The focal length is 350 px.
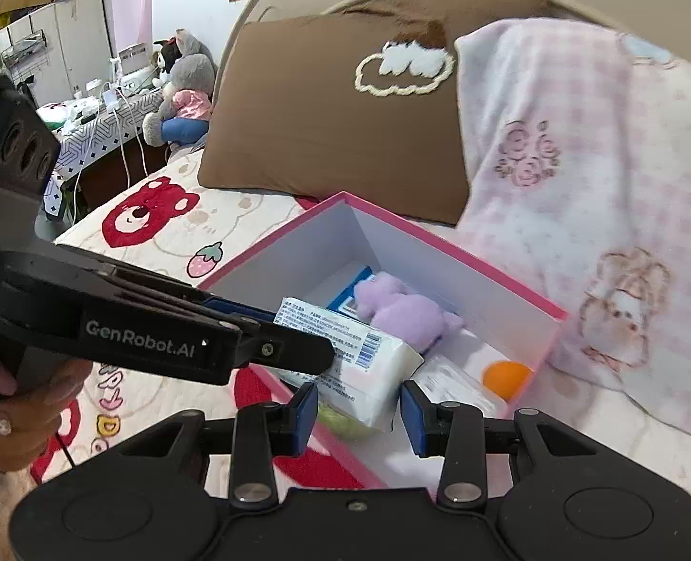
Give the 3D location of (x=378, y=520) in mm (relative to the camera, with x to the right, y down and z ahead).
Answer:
(5, 39, 48)

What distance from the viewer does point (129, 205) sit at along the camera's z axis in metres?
0.697

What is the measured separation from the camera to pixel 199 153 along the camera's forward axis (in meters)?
0.820

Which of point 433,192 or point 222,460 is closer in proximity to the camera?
point 222,460

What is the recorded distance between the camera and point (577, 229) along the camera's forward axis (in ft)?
0.965

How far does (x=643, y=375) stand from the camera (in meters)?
0.256

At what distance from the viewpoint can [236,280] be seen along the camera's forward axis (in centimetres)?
36.4

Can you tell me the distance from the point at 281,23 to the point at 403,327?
2.128ft

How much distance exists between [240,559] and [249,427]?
0.142 feet

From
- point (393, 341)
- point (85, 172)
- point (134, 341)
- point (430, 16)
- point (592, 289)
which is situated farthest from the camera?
point (85, 172)

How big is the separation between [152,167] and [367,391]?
1.320m

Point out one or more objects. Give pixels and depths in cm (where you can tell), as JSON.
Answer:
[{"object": "clear plastic case", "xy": [458, 384]}, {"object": "brown pillow", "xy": [329, 122], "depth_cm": 50.5}, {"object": "cartoon quilt", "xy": [167, 222], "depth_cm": 62.8}, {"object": "pink box", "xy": [545, 307], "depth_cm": 27.0}]

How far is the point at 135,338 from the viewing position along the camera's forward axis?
88 millimetres

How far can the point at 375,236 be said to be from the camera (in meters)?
0.416

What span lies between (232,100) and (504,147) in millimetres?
537

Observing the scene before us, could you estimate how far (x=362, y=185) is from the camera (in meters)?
0.514

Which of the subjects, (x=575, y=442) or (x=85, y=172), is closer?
(x=575, y=442)

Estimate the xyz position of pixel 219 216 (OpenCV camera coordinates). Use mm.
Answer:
(-231, -119, 621)
